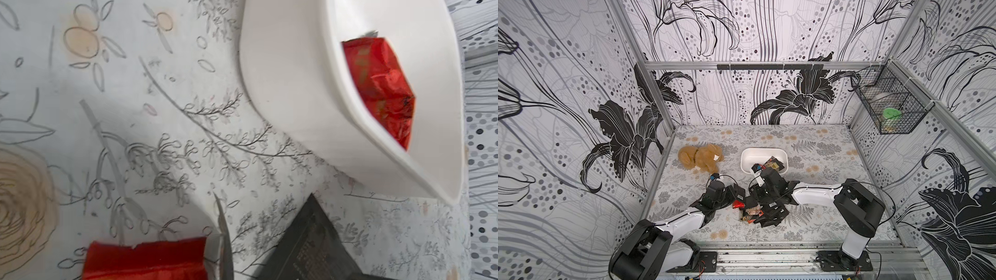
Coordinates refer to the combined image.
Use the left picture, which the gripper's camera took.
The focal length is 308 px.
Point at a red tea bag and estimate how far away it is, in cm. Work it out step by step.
Location: (380, 88)
Endpoints: (359, 38), (409, 143)
Span in the image = sqrt((409 - 359)^2 + (143 - 38)^2) = 116 px
True span: about 7.4 cm
Depth = focal length * true span / span in the image = 308 * 7.4 / 116 = 19.6 cm
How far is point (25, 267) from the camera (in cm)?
10.2
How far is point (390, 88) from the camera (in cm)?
19.5
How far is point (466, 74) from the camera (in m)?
0.727
